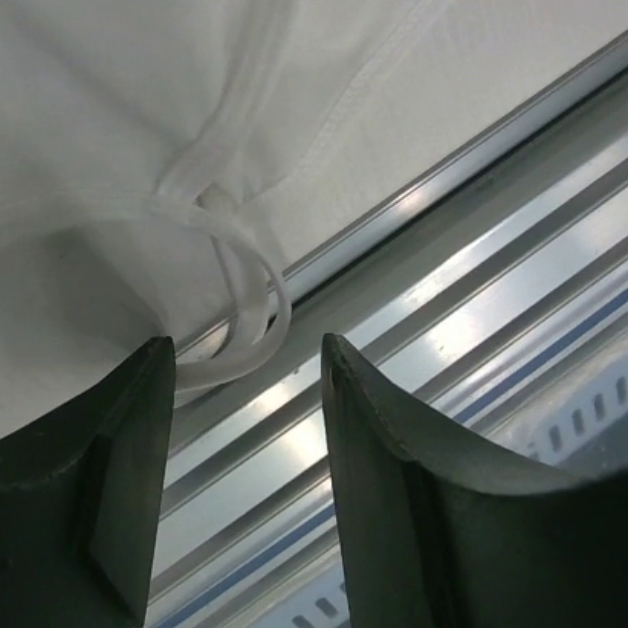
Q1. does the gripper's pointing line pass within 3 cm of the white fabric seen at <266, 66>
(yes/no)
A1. No.

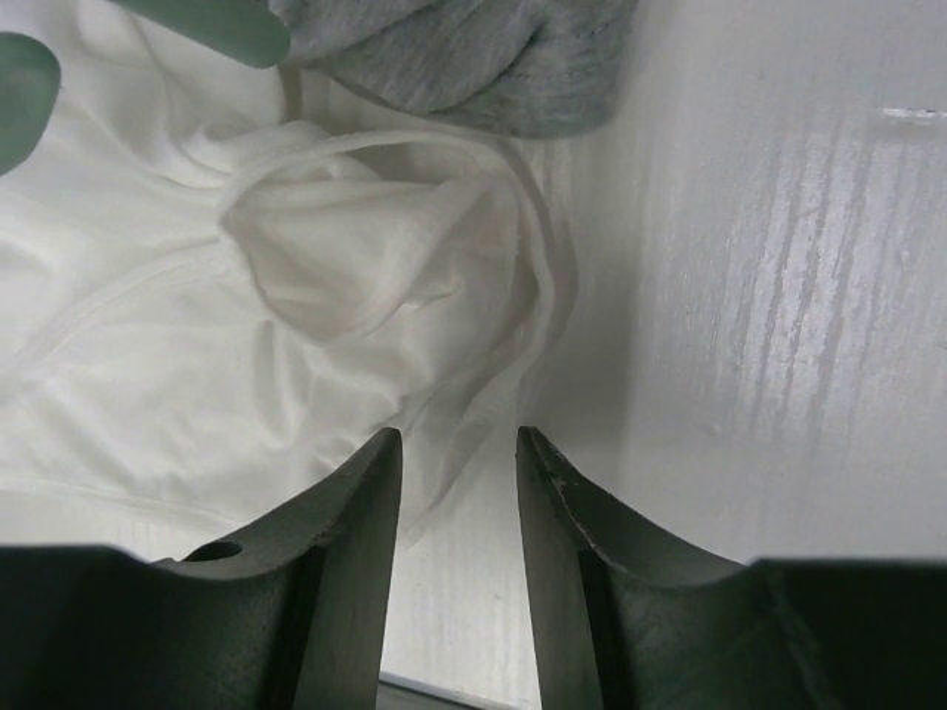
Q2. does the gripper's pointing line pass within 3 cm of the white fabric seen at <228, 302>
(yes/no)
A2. No.

